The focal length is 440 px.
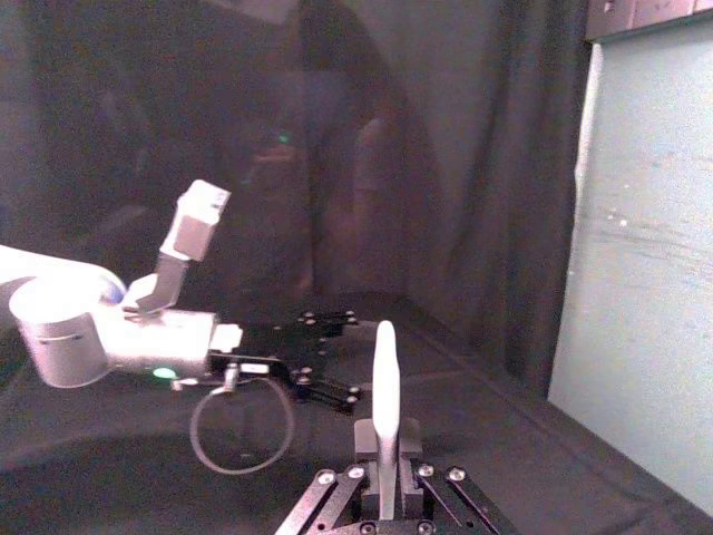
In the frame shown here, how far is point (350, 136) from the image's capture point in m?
0.813

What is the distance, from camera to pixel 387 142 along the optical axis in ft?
2.719

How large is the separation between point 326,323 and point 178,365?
0.453 feet

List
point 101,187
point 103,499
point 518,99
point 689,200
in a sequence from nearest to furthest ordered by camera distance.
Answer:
point 103,499, point 689,200, point 101,187, point 518,99

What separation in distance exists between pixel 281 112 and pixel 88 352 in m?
0.537

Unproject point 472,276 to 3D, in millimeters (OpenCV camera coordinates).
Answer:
(241, 17, 904)

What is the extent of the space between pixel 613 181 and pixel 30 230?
1.007 m

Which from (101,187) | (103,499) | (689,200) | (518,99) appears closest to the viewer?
(103,499)

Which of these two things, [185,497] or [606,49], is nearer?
[185,497]

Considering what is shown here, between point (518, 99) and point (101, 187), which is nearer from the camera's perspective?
point (101, 187)

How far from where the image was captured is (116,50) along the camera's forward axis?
2.244 ft

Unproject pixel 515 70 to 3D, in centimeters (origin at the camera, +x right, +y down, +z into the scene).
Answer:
(28.9, -36.0, 79.1)

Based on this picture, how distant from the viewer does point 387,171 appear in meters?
0.848

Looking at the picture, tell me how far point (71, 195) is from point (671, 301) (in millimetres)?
994

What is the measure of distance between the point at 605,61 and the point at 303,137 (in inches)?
21.57

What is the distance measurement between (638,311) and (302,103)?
684 mm

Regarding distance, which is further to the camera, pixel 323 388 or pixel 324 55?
pixel 324 55

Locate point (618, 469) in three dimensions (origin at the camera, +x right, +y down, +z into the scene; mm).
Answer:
(254, 194, 419)

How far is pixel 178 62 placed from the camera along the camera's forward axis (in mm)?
708

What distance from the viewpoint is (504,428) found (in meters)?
0.479

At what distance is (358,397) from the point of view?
36.8cm

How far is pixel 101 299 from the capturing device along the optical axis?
375 millimetres

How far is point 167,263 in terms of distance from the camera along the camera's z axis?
318 millimetres
